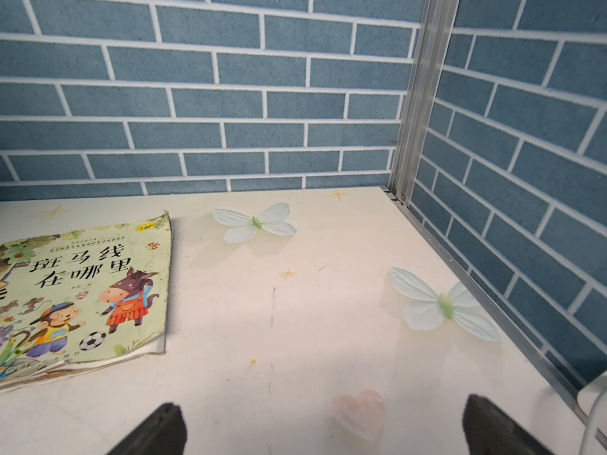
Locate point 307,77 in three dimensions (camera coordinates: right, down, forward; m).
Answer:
(0.007, -0.196, 0.425)

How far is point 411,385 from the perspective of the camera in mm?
218

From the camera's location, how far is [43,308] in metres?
0.261

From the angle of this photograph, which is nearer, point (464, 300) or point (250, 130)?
point (464, 300)

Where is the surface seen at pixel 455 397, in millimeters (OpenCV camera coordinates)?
(115, 120, 212)

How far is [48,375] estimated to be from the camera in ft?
0.700

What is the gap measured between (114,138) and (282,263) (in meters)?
0.297

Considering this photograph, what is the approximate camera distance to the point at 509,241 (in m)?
0.327

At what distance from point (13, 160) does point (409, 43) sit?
0.562 metres

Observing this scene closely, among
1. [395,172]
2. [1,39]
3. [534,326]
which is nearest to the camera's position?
[534,326]

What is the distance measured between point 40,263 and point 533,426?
18.01 inches

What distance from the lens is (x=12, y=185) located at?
42.9cm

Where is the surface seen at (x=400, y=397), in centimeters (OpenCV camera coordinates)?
(7.3, 11.8, 21.0)

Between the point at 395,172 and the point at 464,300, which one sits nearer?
the point at 464,300

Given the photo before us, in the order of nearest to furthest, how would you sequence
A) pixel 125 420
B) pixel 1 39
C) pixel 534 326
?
pixel 125 420 < pixel 534 326 < pixel 1 39

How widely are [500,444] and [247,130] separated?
43.8 centimetres

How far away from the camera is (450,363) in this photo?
0.236 meters

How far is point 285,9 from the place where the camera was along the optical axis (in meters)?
0.383

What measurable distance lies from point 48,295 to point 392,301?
0.321 meters

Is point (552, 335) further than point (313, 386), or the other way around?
point (552, 335)

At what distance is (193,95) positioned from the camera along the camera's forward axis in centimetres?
41.4

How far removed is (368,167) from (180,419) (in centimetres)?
46.6

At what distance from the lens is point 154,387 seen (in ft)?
0.687
